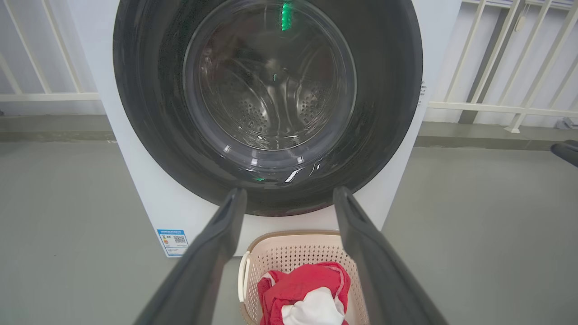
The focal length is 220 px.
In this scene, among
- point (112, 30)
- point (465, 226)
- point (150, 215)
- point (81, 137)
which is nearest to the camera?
point (112, 30)

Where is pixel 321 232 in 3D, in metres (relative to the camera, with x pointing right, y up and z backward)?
(0.078, -0.181, -0.548)

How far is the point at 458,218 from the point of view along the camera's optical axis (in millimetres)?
767

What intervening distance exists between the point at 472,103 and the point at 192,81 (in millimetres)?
1587

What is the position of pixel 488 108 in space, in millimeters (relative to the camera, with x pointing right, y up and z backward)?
(1209, 312, -1307)

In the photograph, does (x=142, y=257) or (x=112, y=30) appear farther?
(x=142, y=257)

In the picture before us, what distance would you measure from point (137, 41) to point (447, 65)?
4.780 ft

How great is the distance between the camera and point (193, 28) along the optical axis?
32.4cm

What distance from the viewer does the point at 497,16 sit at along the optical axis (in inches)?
42.92

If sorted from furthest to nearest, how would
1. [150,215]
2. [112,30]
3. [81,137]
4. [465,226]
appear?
[81,137]
[465,226]
[150,215]
[112,30]

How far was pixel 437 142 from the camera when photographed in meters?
1.291

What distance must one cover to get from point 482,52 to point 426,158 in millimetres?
696

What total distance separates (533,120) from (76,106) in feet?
9.033

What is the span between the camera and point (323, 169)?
1.418 ft

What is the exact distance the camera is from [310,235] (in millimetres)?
547

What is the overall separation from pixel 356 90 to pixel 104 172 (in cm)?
112.5

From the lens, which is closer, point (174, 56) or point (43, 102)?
point (174, 56)

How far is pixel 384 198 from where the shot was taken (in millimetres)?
515

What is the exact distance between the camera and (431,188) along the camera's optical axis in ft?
3.030

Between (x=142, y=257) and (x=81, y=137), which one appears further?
(x=81, y=137)

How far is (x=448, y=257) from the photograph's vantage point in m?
0.629

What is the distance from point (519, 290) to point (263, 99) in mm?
799

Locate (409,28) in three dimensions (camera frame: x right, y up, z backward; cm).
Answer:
(16.4, 17.9, -29.7)
